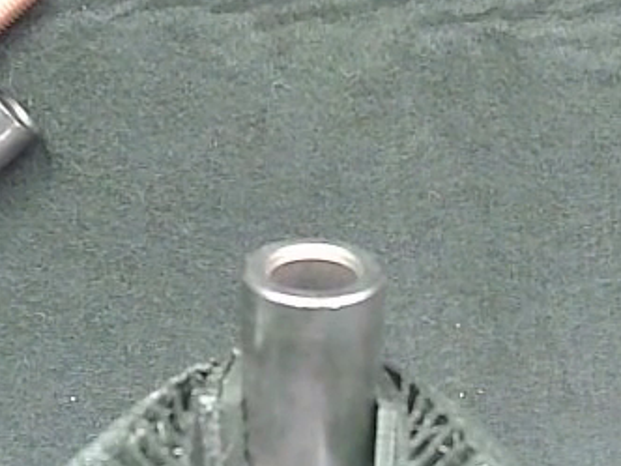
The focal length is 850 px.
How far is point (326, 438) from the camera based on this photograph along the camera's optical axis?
0.380ft

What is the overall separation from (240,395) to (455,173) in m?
0.137

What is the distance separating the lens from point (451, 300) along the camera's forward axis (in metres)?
0.243

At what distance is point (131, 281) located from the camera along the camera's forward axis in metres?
0.239

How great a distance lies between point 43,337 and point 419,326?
106 millimetres

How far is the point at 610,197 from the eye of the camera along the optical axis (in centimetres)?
24.3

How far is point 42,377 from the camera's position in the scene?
0.786 feet

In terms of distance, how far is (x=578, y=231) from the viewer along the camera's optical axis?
24.3 centimetres

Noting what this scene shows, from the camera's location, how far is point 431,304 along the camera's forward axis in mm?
243

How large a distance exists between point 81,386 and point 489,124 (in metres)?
0.137

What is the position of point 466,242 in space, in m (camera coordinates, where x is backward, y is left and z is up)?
(-0.242, -0.045, -0.003)

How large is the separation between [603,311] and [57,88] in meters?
0.166

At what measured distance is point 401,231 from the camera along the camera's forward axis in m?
0.241

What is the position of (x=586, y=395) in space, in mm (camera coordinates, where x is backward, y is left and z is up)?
(-246, -80, -47)

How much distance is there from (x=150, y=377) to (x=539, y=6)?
15.1cm

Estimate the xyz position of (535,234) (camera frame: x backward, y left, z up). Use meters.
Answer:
(-0.243, -0.064, -0.001)

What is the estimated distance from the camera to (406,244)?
0.241 meters

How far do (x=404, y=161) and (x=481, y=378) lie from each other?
2.62 inches
